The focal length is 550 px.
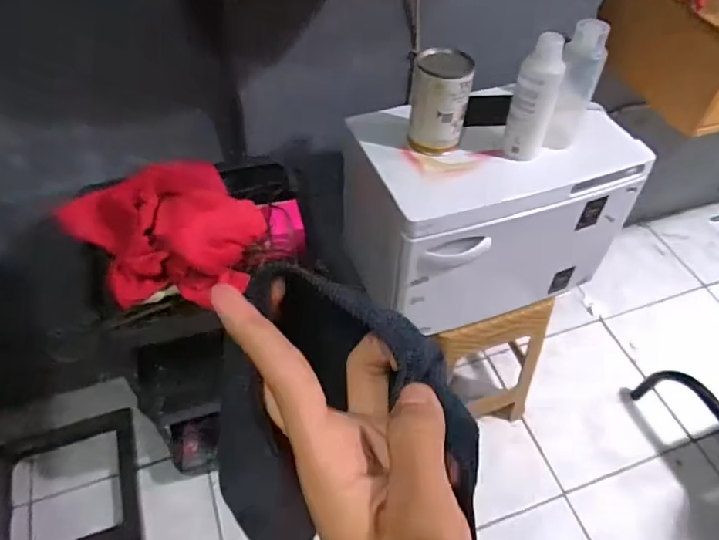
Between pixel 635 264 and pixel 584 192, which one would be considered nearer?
pixel 584 192

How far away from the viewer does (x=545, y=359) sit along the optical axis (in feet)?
4.88

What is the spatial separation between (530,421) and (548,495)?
192 millimetres

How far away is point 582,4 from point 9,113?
3.409 ft

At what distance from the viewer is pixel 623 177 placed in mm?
879

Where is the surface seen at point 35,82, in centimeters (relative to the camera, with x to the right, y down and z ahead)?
(-53.2, -30.8, 89.3)

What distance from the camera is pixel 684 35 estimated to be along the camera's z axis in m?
0.96

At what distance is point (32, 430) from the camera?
1.36 metres

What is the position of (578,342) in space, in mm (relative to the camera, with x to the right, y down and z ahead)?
(606, 200, 1511)

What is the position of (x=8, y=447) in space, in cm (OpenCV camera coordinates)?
(-83.6, 42.4, 130.0)

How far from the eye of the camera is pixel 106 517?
1.27 metres

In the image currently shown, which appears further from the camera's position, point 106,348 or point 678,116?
point 106,348

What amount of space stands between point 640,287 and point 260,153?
1422 millimetres

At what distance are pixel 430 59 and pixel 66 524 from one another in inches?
49.95

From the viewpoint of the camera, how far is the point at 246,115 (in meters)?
0.95

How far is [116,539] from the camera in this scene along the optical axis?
118.5 centimetres

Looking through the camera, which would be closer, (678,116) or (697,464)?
(678,116)

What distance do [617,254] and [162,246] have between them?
1.54 meters

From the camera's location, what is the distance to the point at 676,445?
4.516 feet

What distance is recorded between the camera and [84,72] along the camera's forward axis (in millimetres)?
909

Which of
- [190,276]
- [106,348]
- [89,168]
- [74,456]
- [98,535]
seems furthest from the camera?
[106,348]

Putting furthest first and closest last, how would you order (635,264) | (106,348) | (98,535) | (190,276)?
(635,264)
(106,348)
(98,535)
(190,276)

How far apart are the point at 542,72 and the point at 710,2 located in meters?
0.42
